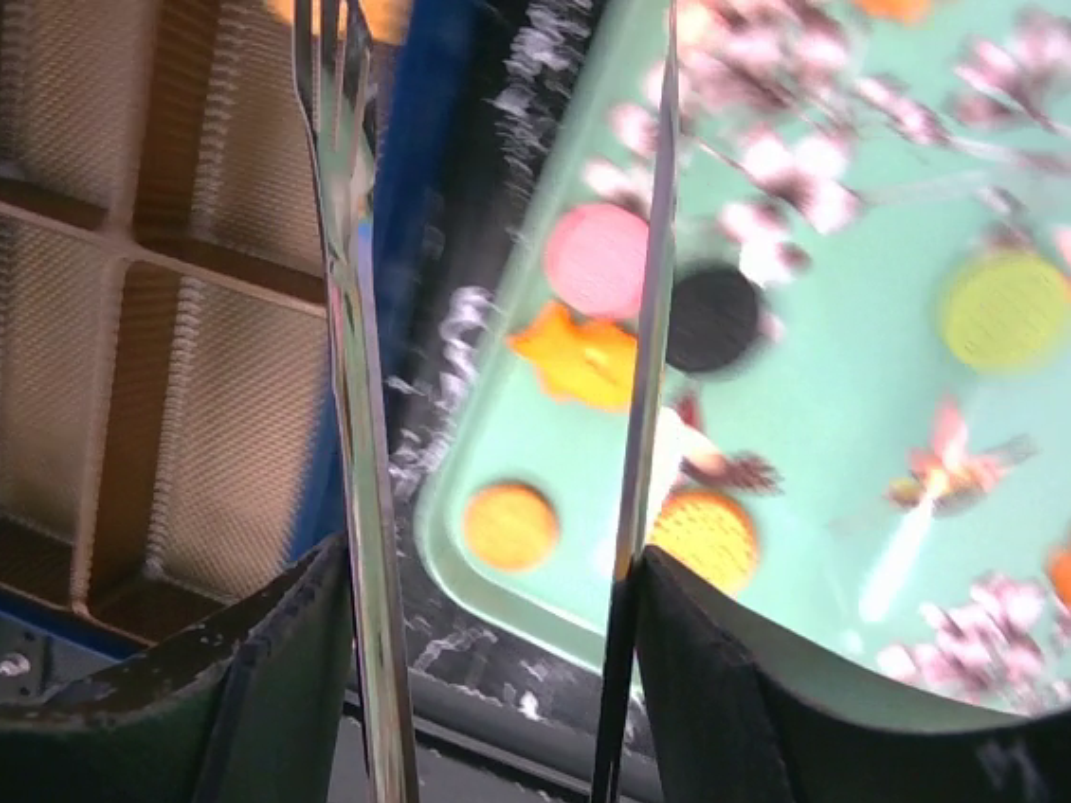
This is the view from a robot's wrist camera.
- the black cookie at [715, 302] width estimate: 0.034 metres
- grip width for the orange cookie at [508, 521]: 0.044 metres
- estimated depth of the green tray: 0.307 metres
